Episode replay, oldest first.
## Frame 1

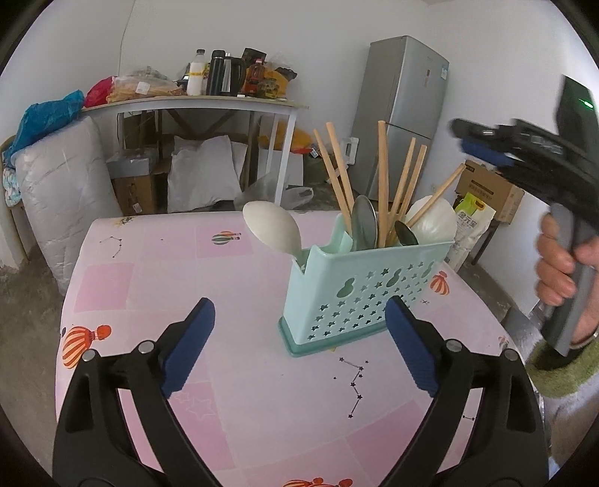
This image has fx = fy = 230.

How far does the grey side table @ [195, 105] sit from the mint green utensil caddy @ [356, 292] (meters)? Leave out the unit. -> 0.951
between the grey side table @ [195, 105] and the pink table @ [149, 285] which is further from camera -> grey side table
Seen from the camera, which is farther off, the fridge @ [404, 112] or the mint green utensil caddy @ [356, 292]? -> fridge
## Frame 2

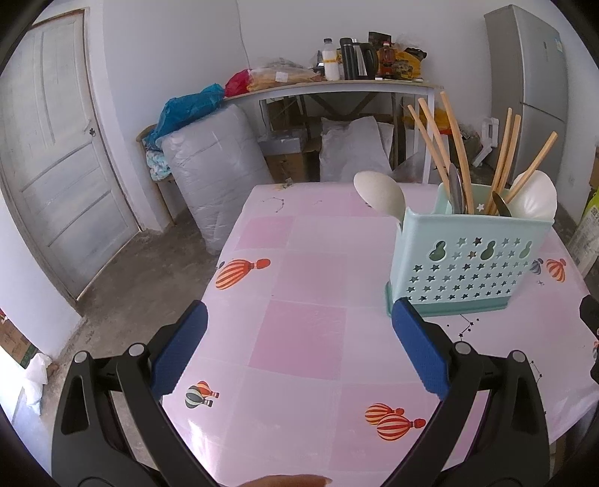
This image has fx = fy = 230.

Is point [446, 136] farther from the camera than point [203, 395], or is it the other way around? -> point [446, 136]
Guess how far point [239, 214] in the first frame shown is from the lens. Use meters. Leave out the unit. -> 0.478
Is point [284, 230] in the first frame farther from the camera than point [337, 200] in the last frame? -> nope
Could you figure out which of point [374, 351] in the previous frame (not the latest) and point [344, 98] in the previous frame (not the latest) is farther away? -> point [344, 98] in the previous frame (not the latest)
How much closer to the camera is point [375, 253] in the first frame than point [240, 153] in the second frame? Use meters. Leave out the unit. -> 0.782
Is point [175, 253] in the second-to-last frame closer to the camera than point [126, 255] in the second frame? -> yep
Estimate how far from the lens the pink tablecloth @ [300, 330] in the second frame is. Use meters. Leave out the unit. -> 0.253
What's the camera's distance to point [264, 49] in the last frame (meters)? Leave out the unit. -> 1.770
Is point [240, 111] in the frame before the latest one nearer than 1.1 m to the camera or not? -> nope
